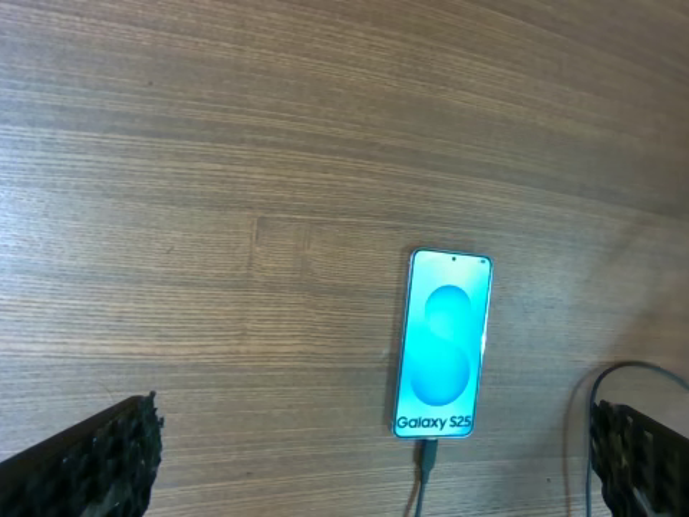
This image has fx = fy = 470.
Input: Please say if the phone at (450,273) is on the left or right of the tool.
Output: Right, as far as I can tell.
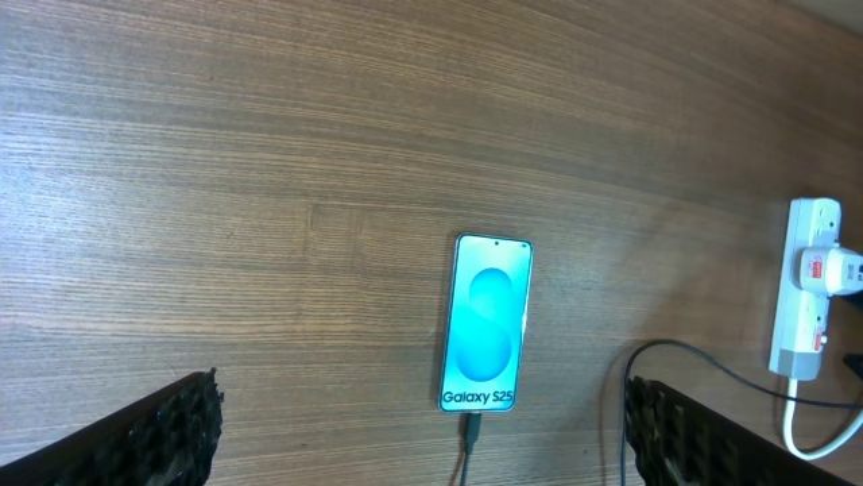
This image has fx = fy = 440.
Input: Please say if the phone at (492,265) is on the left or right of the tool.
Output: Right, as far as I can tell.
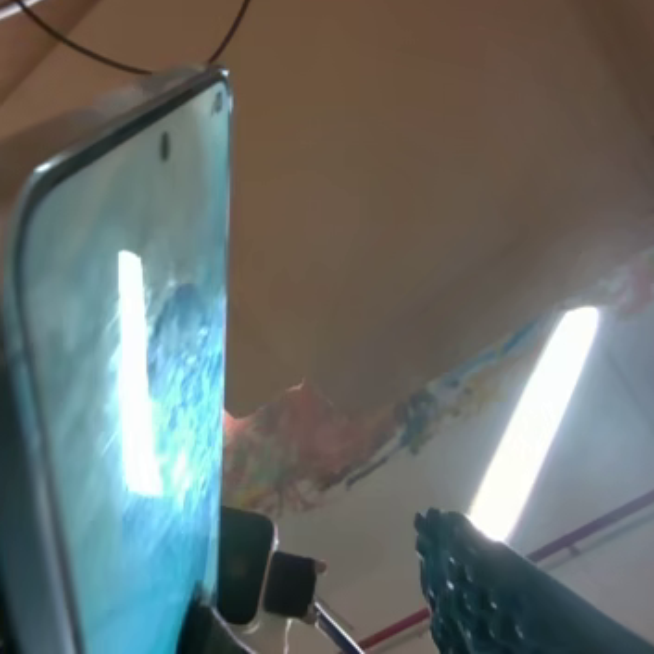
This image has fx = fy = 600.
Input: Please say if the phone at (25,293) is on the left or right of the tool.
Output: Left, as far as I can tell.
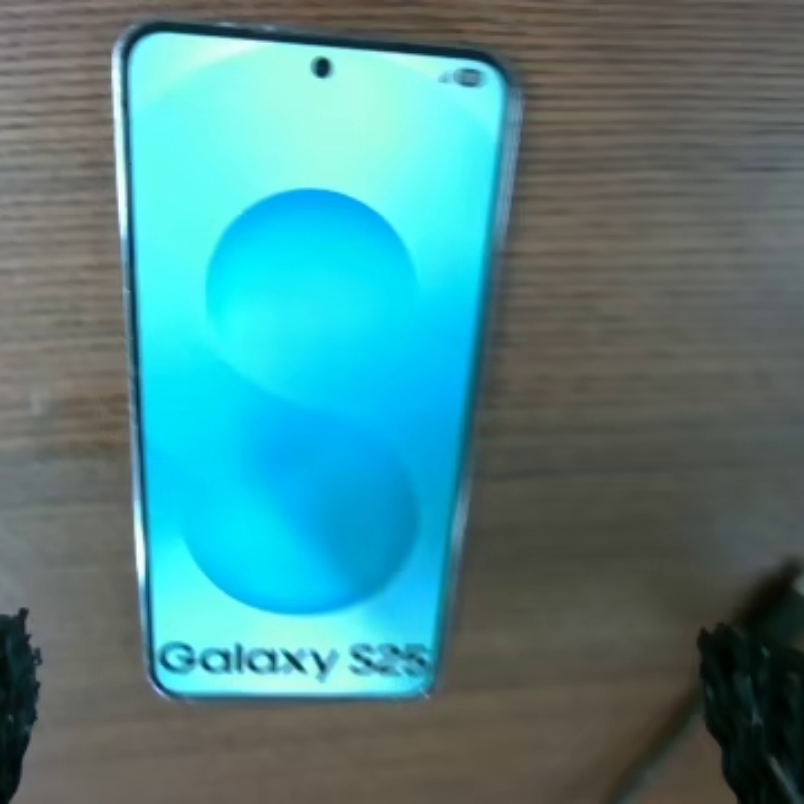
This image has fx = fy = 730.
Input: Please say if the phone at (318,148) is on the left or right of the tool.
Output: Left, as far as I can tell.
